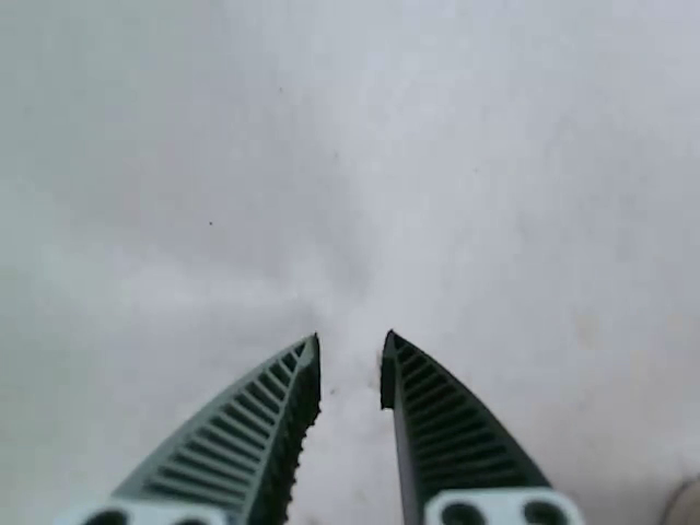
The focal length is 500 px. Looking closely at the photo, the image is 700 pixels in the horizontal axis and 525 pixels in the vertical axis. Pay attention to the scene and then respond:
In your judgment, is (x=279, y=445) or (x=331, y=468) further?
(x=331, y=468)

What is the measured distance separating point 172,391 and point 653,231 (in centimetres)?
16.5

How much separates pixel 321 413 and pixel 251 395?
75 millimetres

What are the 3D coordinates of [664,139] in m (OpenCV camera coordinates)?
(0.099, -0.036, 0.152)

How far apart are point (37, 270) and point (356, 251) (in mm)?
98

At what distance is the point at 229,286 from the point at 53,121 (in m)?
0.07

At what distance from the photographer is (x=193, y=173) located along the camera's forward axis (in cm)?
14.8

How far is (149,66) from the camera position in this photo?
0.14 meters

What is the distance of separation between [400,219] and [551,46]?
65 mm

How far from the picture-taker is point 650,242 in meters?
0.16

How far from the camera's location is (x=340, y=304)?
16.1cm

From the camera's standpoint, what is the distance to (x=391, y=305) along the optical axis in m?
0.16

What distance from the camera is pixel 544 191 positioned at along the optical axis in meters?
0.15

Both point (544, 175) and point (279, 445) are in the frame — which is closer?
point (279, 445)

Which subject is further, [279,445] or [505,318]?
[505,318]

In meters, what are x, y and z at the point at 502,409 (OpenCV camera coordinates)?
(0.057, 0.053, 0.174)

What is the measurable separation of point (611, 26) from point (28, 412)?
21.8 cm

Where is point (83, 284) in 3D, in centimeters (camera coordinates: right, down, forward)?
(-7.9, 0.9, 15.5)

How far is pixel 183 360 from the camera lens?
0.16 meters

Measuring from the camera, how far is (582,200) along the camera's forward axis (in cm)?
15.6

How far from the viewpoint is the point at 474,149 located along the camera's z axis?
150 mm
